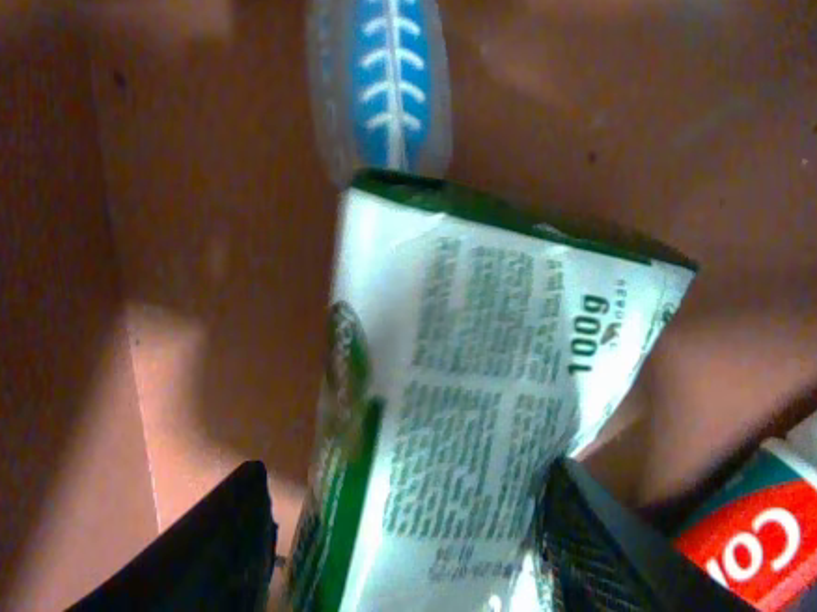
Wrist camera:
**Fingertips to the green-white packet: how far?**
roughly 2.6 cm

